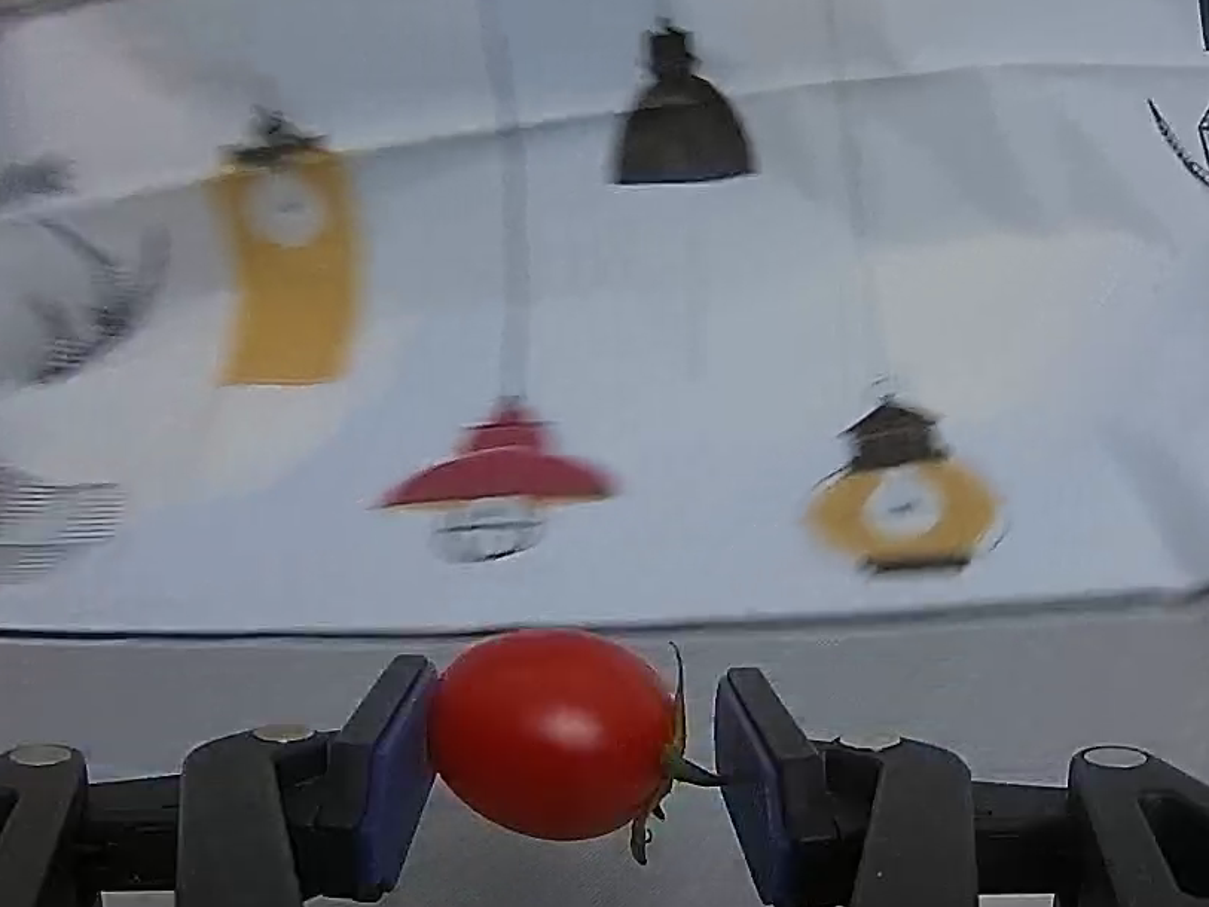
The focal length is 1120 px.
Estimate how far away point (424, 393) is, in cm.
39.6
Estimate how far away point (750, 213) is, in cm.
41.6
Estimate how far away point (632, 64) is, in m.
0.43
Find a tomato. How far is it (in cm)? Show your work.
Pixel: (553, 736)
Endpoints: (552, 839), (592, 635)
Size in pixels = sqrt((592 - 552)^2 + (839 - 635)^2) = 208 px
Actual size: about 2.6 cm
Distance = focal length * actual size / size in pixels = 1120 * 2.6 / 208 = 14.0 cm
